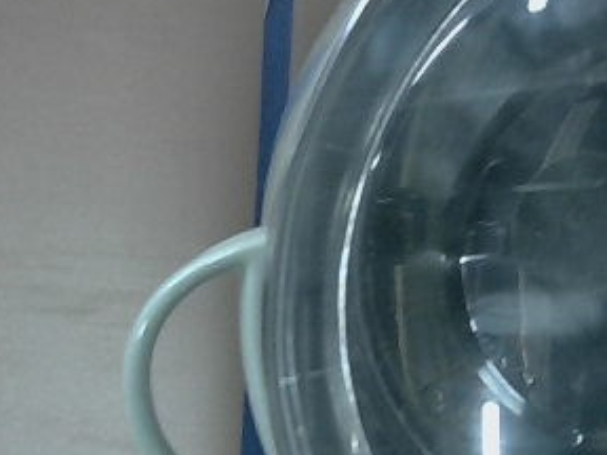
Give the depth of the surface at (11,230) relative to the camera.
The depth is 13.8in.
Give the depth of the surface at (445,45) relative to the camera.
The depth is 9.3in.
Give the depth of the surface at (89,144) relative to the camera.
The depth is 13.7in.
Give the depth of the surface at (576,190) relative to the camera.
The depth is 11.9in.
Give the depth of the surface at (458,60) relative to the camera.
The depth is 9.6in.
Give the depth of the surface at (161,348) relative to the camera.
The depth is 14.0in.
